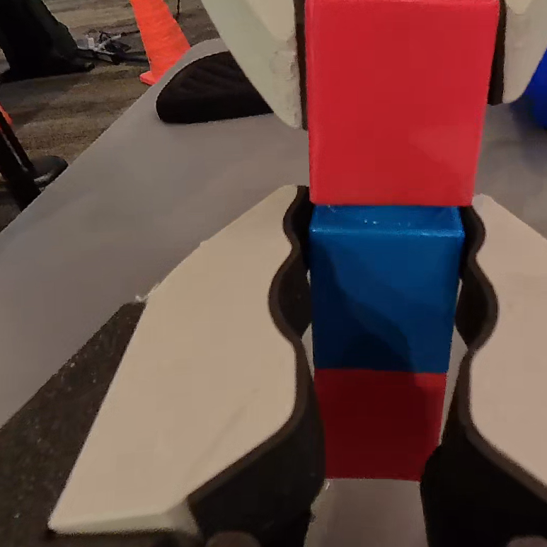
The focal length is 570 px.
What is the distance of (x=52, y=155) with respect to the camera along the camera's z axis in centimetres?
252.4

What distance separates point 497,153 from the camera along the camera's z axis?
330 millimetres

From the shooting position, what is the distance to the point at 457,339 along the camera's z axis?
22.7 centimetres

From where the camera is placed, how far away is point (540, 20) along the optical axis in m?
0.095
